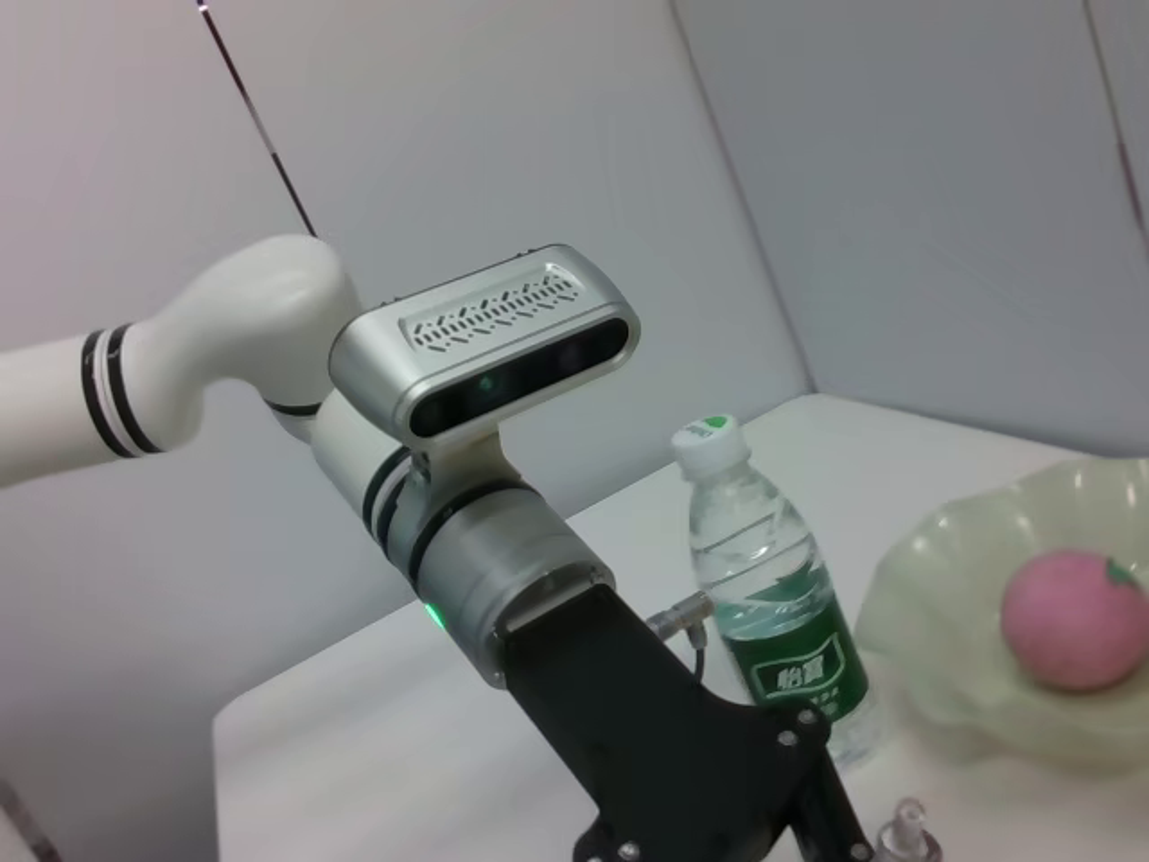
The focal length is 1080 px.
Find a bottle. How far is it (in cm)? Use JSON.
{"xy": [780, 620], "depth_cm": 48.7}
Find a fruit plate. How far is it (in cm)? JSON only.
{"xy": [930, 606], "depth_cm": 55.0}
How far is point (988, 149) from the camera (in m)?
0.66
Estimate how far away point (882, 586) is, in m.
0.54
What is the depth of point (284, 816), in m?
0.68
